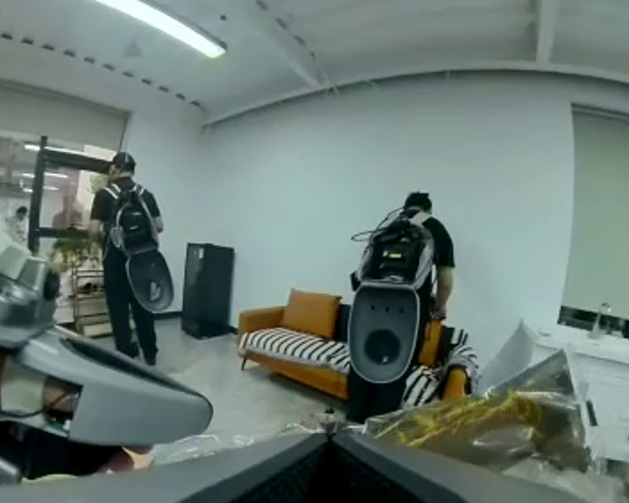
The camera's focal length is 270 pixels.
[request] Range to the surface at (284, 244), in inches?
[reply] 104.4
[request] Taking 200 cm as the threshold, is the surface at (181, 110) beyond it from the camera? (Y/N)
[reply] Y.
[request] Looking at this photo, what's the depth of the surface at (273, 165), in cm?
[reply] 280.5
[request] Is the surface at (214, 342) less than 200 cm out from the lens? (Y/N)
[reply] N.
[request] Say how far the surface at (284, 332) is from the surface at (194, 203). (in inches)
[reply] 93.8
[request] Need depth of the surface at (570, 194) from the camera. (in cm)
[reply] 138.1
